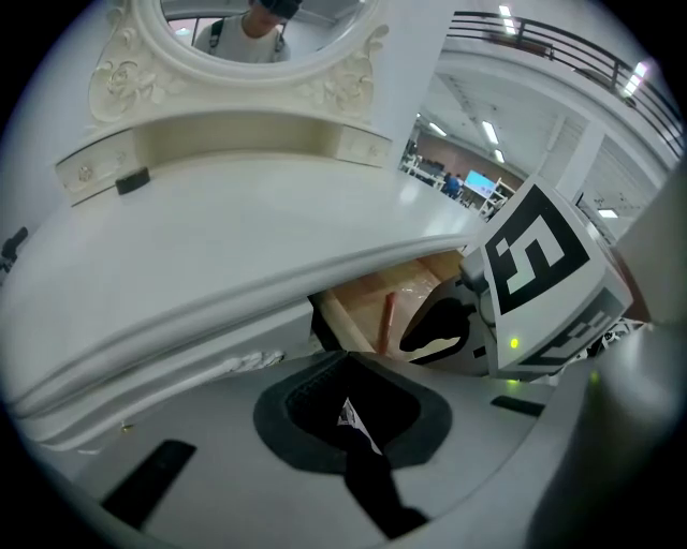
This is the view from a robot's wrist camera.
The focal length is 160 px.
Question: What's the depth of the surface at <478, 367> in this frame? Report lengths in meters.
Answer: 0.09 meters

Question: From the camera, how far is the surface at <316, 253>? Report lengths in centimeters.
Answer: 9 centimeters

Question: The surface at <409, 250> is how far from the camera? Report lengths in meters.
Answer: 0.14 meters

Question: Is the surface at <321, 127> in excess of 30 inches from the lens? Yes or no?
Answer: no

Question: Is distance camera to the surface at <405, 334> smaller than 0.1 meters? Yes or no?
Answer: no

